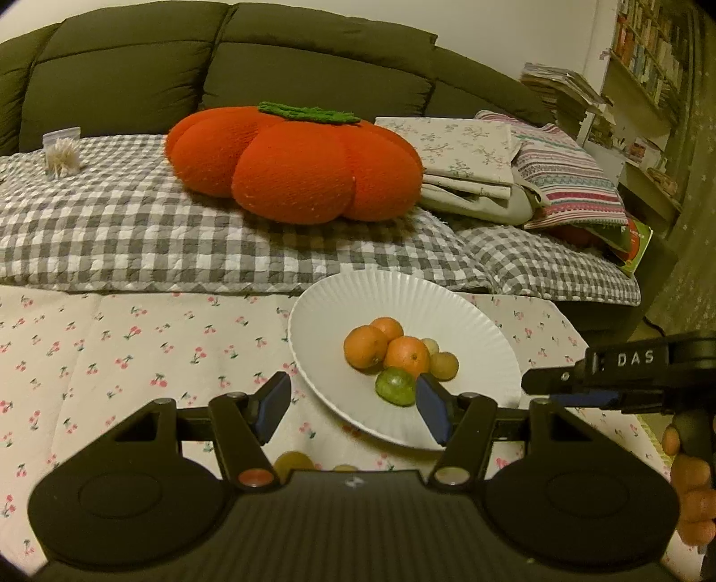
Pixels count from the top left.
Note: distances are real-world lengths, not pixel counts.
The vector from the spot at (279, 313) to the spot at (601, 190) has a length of 0.719 meters.
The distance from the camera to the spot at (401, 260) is 0.402 meters.
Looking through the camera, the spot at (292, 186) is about 0.310 meters away.
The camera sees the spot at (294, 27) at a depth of 0.630 meters.
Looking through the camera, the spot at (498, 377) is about 0.280 meters away.
